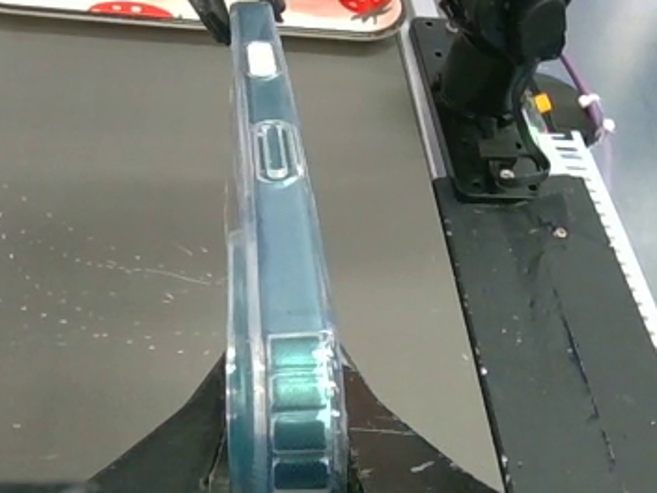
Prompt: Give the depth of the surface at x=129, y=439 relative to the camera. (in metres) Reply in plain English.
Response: From the viewpoint of this photo, the surface at x=129, y=439 is 0.361 metres away.

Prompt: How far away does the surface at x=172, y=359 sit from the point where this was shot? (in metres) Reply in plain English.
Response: The distance between the lens and the surface at x=172, y=359 is 0.394 metres.

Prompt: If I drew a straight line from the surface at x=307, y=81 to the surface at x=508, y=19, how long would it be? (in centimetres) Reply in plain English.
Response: Going straight from the surface at x=307, y=81 to the surface at x=508, y=19 covers 16.3 centimetres.

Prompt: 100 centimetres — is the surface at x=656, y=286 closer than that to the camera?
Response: Yes

